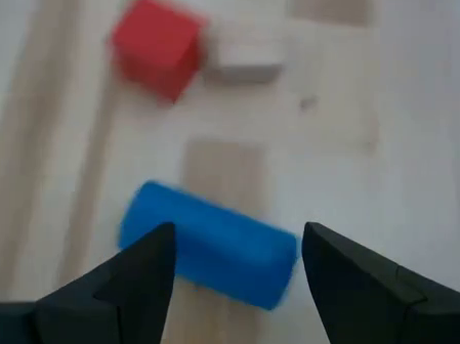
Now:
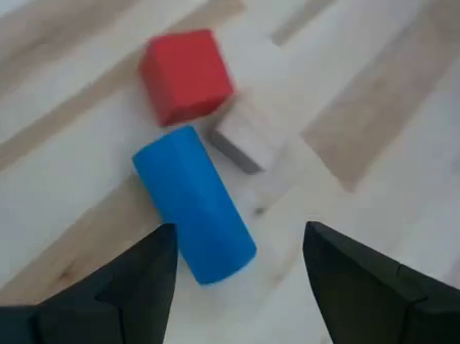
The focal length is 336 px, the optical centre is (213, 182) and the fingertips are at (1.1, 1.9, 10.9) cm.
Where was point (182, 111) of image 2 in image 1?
[176, 74]
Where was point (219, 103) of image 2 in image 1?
[197, 46]
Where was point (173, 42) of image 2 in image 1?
[127, 24]
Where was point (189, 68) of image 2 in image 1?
[154, 35]
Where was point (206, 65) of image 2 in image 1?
[164, 21]
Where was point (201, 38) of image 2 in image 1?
[144, 7]
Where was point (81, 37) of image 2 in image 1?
[64, 86]
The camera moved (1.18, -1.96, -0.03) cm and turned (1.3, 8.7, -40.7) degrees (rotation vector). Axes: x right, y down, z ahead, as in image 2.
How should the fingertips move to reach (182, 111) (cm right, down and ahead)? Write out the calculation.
In image 1: (176, 74)
Lens distortion: small
With the camera's turn undone = (176, 74) rotated by (-1.3, -8.7, 40.7) degrees = (206, 65)
Disparity in y = 65 - 111 = -46 px
Pixels from centre = 65 - 182 = -117 px
Depth = (focal length * move down - pixels from centre * move ahead) / disparity = (336 * (-1.96) - (-117) * (-0.03)) / (-46) = (-658.56 - 3.51) / (-46) = -662.07 / (-46) = 14.4 cm
Right of the camera = (x - centre x) * depth / focal length = (182 - 213) * 14.4 / 336 = -1.3 cm
Down from the camera = (y - centre y) * depth / focal length = (111 - 182) * 14.4 / 336 = -3.0 cm
From the fingertips = (right, down, depth) - fingertips = (-1.3, -3.0, 14.4) - (1.1, 1.9, 10.9) = (-2.4, -4.9, 3.5) cm
Is that point where the fingertips would close? no
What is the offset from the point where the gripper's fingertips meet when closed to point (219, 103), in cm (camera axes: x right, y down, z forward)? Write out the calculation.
In image 1: (197, 46)
Lens distortion: small
With the camera's turn undone = (197, 46) rotated by (-1.3, -8.7, 40.7) degrees = (240, 60)
Disparity in y = 60 - 103 = -43 px
Pixels from centre = 60 - 182 = -122 px
Depth = (focal length * move down - pixels from centre * move ahead) / disparity = (336 * (-1.96) - (-122) * (-0.03)) / (-43) = (-658.56 - 3.66) / (-43) = -662.22 / (-43) = 15.4 cm
Right of the camera = (x - centre x) * depth / focal length = (219 - 213) * 15.4 / 336 = 0.3 cm
Down from the camera = (y - centre y) * depth / focal length = (103 - 182) * 15.4 / 336 = -3.6 cm
From the fingertips = (right, down, depth) - fingertips = (0.3, -3.6, 15.4) - (1.1, 1.9, 10.9) = (-0.8, -5.5, 4.5) cm
Is that point where the fingertips would close? no
